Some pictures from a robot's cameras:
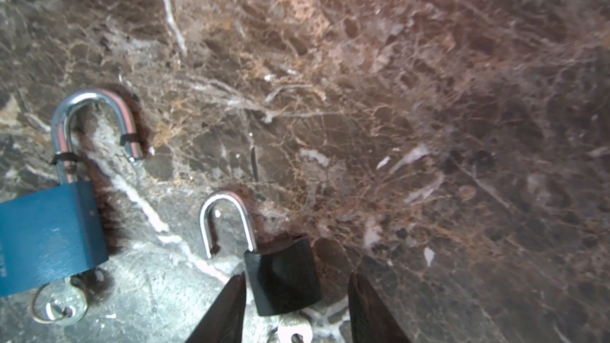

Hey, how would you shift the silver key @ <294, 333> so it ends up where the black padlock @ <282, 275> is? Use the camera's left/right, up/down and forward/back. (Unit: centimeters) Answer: 0.6 to the left, 3.0 up and 0.7 back
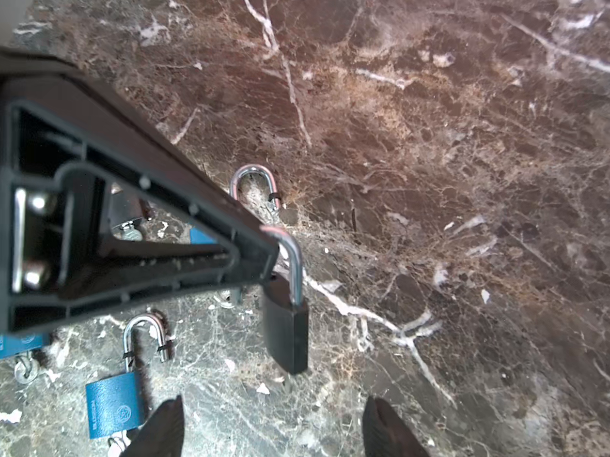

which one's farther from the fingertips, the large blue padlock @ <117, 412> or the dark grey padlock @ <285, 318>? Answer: large blue padlock
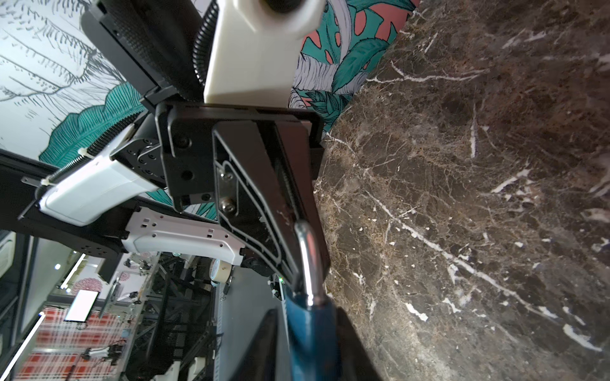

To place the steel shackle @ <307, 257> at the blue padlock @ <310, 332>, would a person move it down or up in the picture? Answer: down
